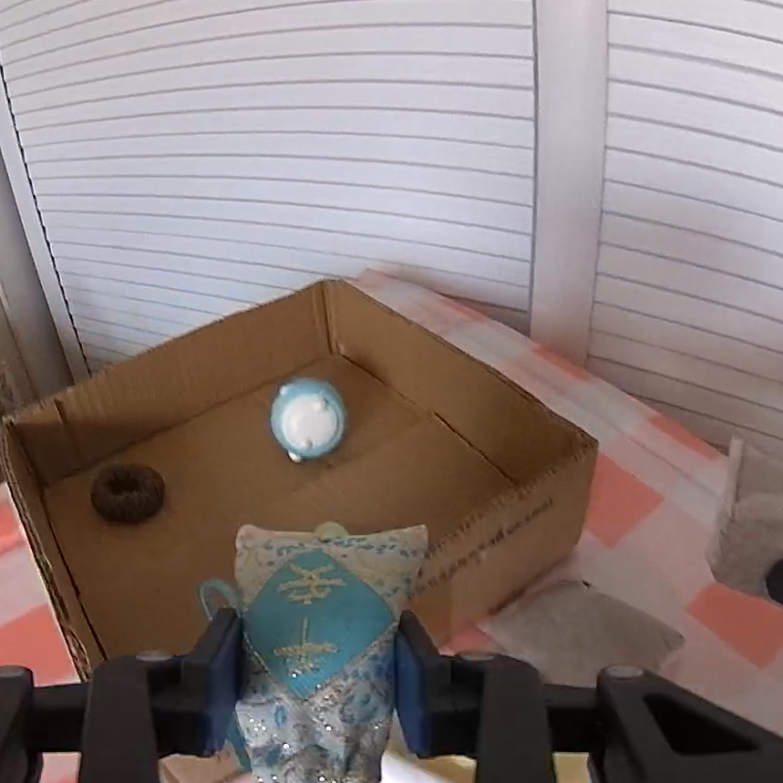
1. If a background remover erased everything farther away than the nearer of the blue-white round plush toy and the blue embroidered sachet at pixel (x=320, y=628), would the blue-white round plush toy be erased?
Yes.
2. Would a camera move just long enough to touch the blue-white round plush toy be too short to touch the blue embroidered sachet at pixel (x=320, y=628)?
No.
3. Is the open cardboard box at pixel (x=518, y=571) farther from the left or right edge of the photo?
Left.
